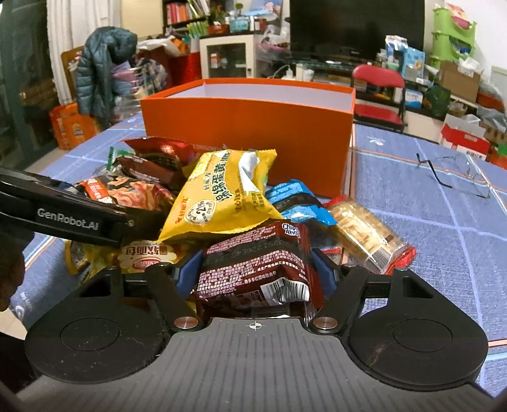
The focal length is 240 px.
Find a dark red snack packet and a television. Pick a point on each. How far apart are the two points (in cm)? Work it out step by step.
Dark red snack packet: pixel (257, 268), depth ≈ 11.0 cm
Television: pixel (324, 28), depth ≈ 136.8 cm
Gap in the image plane ≈ 138.6 cm
Depth gap = 136.8 - 11.0 = 125.8 cm
Straight-line distance = √(gap in the image plane² + depth gap²) = √(138.6² + 125.8²) = 187.2 cm
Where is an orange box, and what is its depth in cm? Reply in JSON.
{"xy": [300, 119], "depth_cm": 22.4}
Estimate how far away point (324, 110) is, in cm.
20.9
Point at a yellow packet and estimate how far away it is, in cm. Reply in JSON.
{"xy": [221, 199], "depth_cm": 16.4}
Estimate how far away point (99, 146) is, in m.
0.442
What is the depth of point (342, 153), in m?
0.229
